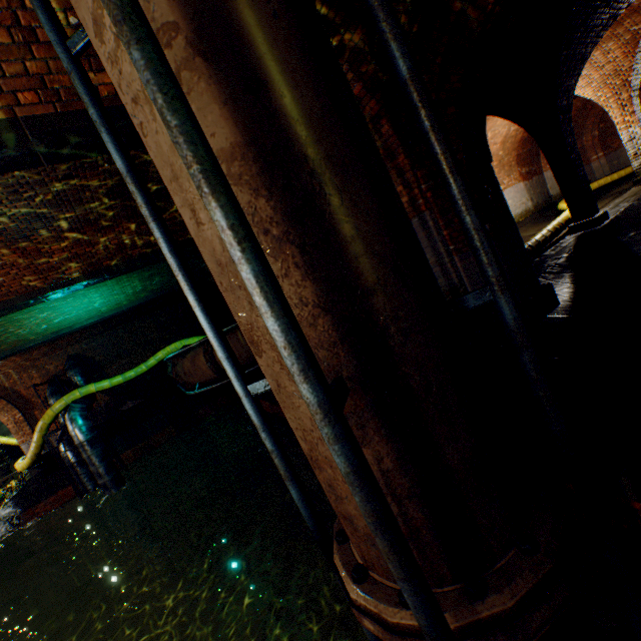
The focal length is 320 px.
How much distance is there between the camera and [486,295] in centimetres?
155

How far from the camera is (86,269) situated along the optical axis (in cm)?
699

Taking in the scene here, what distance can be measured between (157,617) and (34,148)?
13616 mm

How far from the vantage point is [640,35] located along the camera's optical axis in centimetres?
862

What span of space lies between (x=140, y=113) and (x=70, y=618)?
17.2 meters

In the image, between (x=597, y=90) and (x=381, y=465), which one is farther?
(x=597, y=90)

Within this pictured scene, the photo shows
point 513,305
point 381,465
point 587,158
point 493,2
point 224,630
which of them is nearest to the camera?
point 381,465

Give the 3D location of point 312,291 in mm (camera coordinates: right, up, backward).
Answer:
(-29, 110, -1235)

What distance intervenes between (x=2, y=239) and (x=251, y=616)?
34.4 ft

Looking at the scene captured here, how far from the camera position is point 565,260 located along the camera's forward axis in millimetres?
6395

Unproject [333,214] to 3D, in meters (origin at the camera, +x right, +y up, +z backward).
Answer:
(0.05, 0.40, -1.22)

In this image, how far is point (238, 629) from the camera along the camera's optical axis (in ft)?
28.0

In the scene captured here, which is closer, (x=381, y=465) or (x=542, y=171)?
(x=381, y=465)

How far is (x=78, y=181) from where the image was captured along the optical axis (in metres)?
4.45

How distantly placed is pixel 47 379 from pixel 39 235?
40.0 feet

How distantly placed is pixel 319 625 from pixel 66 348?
1486 cm

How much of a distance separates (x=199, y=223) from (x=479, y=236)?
1.25 m

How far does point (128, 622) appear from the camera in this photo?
34.5 feet

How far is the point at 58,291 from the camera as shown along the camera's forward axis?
695cm

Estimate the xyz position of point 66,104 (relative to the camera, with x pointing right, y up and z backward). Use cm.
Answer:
(-235, 199, -296)

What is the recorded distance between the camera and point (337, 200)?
122 cm

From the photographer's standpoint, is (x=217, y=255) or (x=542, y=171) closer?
(x=217, y=255)

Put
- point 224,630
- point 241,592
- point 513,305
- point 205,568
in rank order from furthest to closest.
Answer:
point 205,568 → point 241,592 → point 224,630 → point 513,305
